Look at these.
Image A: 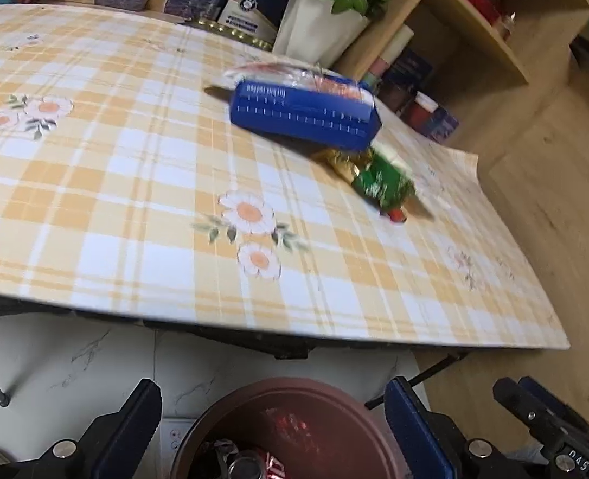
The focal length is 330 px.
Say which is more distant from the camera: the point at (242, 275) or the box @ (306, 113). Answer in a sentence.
My answer is the box @ (306, 113).
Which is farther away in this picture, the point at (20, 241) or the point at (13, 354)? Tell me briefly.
Farther: the point at (13, 354)
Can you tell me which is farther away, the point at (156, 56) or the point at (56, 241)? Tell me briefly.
Probably the point at (156, 56).
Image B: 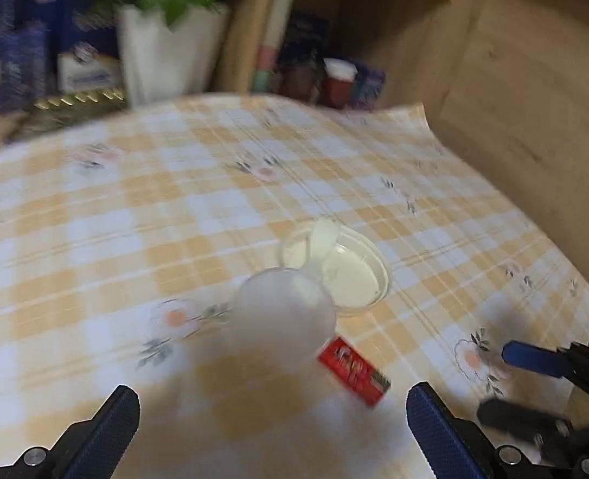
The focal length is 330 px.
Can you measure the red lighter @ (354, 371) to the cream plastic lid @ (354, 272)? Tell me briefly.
9.9 centimetres or so.
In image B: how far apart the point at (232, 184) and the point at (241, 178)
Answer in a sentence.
I get 1.7 centimetres.
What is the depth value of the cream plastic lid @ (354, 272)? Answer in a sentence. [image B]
The cream plastic lid @ (354, 272) sits about 27.2 centimetres away.
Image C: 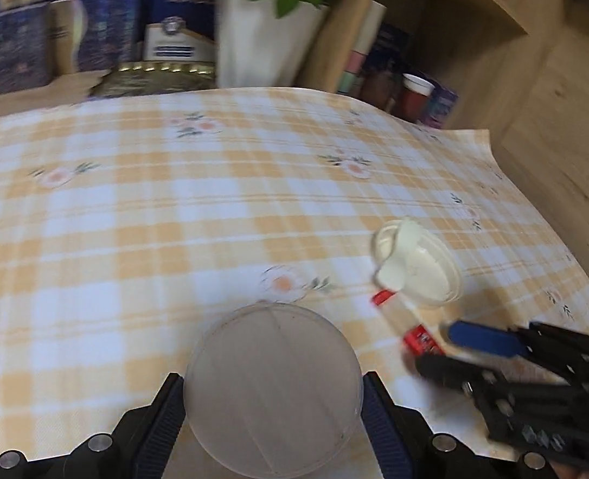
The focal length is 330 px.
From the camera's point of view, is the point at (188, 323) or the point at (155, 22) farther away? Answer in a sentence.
The farther one is the point at (155, 22).
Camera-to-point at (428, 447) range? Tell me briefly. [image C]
6.3 centimetres, roughly.
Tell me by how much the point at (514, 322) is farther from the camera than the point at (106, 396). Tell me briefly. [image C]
14.8 centimetres behind.
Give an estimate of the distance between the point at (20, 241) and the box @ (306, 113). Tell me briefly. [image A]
Roughly 22.7 centimetres.
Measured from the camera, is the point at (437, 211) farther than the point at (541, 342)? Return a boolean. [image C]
true
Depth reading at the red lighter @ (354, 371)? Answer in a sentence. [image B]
I'd estimate 18.9 centimetres.
